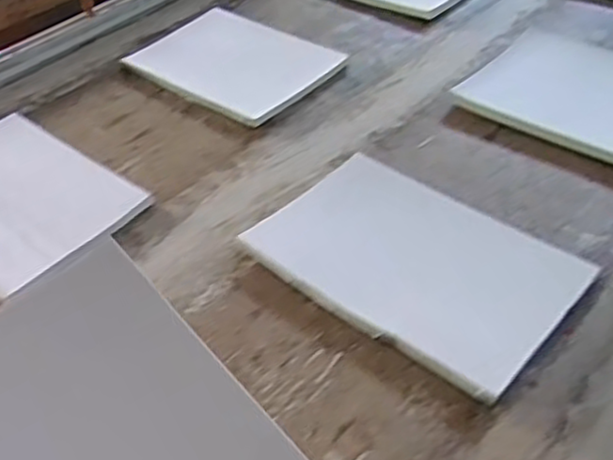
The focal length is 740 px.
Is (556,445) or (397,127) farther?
(397,127)

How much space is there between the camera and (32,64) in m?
0.982

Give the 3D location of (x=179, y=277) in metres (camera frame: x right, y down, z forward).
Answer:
(-0.125, 0.047, 0.713)

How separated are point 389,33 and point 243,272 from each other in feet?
1.694

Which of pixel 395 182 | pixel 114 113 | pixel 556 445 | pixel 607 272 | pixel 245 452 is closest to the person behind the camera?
pixel 245 452

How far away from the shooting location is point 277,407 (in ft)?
2.019

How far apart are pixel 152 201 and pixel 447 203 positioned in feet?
1.016

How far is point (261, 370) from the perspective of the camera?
651 mm

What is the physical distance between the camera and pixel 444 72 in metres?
0.998

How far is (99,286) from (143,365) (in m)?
0.057

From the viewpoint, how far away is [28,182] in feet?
2.593

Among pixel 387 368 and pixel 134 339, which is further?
pixel 387 368

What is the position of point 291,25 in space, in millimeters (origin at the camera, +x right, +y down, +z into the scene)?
(-24, -310, 1117)

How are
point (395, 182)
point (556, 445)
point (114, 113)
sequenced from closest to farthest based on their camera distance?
point (556, 445)
point (395, 182)
point (114, 113)

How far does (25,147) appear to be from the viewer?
2.762 ft

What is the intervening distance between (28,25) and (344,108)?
30.58 inches

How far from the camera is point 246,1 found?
115.9cm

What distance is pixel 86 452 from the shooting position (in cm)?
38.6

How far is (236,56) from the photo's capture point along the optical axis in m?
1.008

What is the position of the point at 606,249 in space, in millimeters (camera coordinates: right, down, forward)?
(279, 17, 767)

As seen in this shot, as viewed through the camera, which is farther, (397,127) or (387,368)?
(397,127)

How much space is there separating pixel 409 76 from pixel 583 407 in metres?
0.505

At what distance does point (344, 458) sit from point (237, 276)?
208 mm
